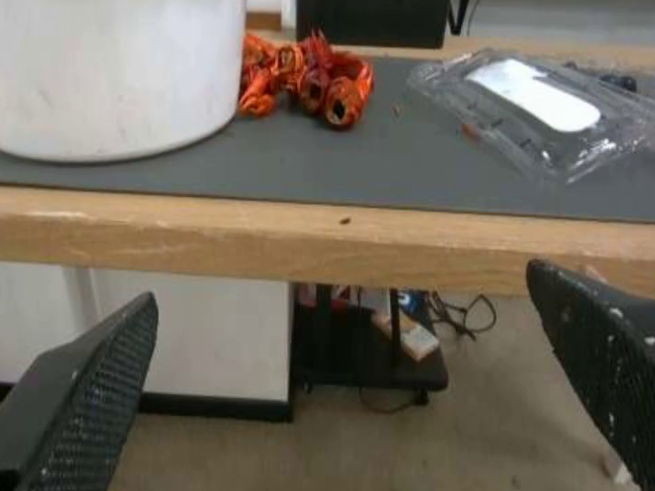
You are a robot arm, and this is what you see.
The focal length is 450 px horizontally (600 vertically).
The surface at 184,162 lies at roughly 10.9 in from the camera.
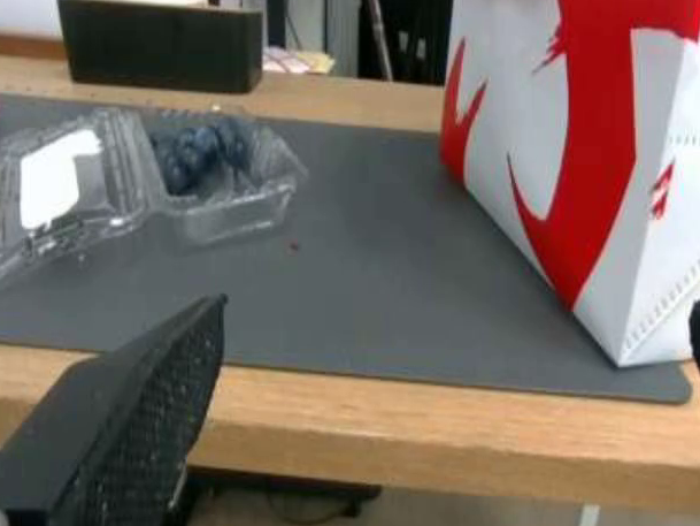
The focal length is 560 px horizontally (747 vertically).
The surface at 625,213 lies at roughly 10.9 in from the camera.
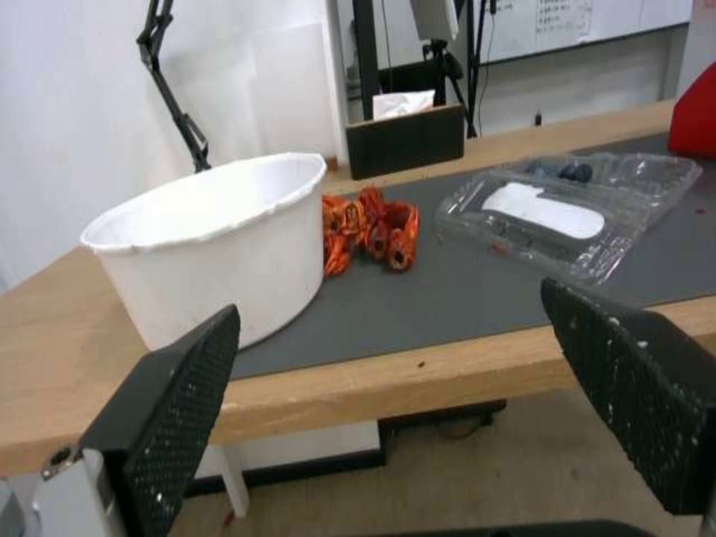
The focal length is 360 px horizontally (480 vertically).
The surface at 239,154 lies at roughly 34.3 in from the camera.
